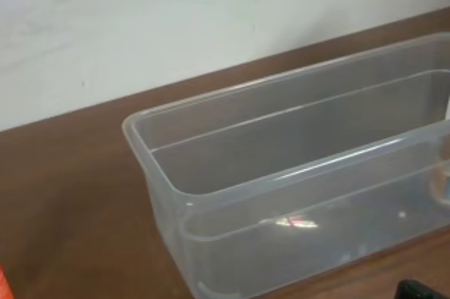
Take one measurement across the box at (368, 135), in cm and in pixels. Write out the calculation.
True size ≈ 15.7 cm
Edge pixels: (343, 58), (404, 241)
Size in the image = √((404 − 343)² + (241 − 58)²) = 193 px
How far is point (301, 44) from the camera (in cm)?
75.8
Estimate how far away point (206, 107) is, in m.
0.376
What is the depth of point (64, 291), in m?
0.350
